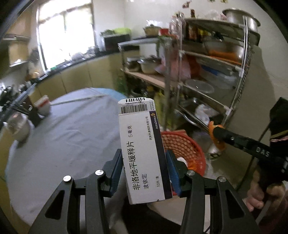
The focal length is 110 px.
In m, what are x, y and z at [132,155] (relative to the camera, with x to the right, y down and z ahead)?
(-0.011, 0.033, 0.110)

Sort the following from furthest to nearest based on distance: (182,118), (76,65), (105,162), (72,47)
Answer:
(72,47) → (76,65) → (182,118) → (105,162)

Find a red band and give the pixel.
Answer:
(44, 103)

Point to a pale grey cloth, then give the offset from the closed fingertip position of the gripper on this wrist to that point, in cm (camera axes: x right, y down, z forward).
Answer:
(72,140), offset (-28.1, 3.1, 23.5)

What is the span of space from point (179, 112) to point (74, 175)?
0.695 m

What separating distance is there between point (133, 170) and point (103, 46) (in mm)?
1911

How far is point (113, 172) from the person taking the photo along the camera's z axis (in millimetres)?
83

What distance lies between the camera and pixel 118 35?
1403 millimetres

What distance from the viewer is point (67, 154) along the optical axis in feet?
1.027

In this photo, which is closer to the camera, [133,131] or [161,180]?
[161,180]

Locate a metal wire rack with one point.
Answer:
(215,72)

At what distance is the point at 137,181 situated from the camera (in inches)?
3.91

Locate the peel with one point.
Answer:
[212, 129]

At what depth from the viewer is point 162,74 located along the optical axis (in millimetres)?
780

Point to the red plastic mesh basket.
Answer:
[187,147]

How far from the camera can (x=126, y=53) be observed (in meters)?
1.505

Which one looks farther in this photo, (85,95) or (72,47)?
(72,47)

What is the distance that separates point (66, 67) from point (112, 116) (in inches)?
65.49

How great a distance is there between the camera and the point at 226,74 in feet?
1.525

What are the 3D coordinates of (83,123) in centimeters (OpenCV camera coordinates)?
(-26.6, 0.1, 43.6)

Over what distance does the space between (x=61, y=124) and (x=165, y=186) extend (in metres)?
0.577

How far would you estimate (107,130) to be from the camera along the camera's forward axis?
38.5 cm
